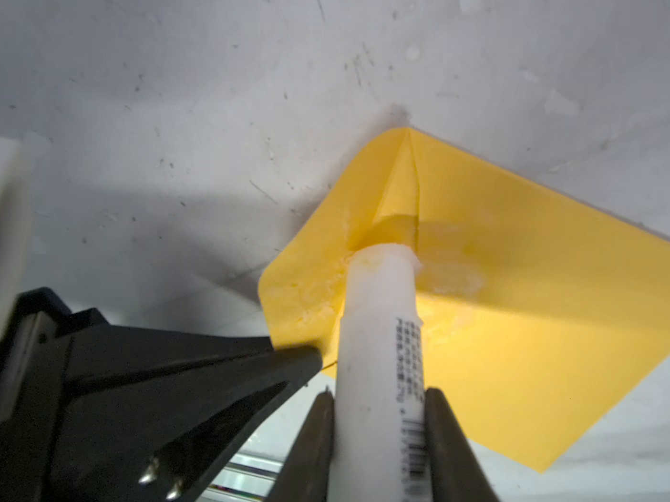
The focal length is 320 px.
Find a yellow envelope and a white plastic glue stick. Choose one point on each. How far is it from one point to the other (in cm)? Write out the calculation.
Yellow envelope: pixel (558, 298), depth: about 11.3 cm
White plastic glue stick: pixel (380, 473), depth: about 6.8 cm
Offset in the image plane: about 6.8 cm
Depth offset = 11.3 - 6.8 = 4.5 cm
Straight-line distance = sqrt(offset in the image plane^2 + depth offset^2) = sqrt(6.8^2 + 4.5^2) = 8.2 cm
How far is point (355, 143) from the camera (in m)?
0.106
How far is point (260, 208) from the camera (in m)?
0.122
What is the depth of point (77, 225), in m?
0.145
